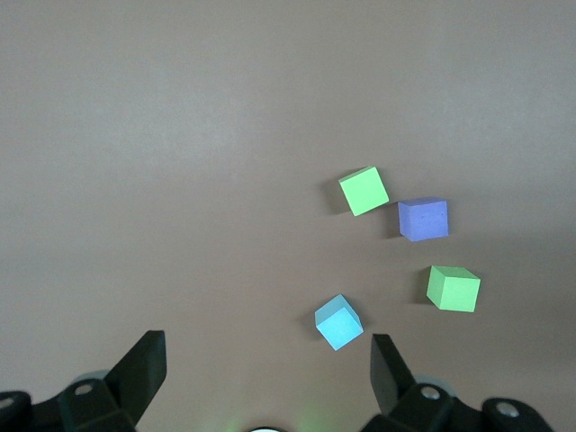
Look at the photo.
Prompt: Depth to the point at (193, 285), please.
(1) 659 millimetres
(2) 1201 millimetres
Response: 1

Prompt: Can you tell if the point at (314, 332) is more than 2000 millimetres away from the camera?
(1) No
(2) Yes
Response: 1

Prompt: What's the range from the camera to the point at (545, 259)?
(1) 363 millimetres
(2) 638 millimetres
(3) 206 millimetres
(4) 1121 millimetres
Response: 2

Prompt: What depth would a depth sensor at the camera report for the point at (165, 202)?
(1) 197 millimetres
(2) 1125 millimetres
(3) 629 millimetres
(4) 352 millimetres
Response: 3

Prompt: So how far away from us is the point at (88, 147) in this picture?
(1) 1145 millimetres
(2) 613 millimetres
Response: 2

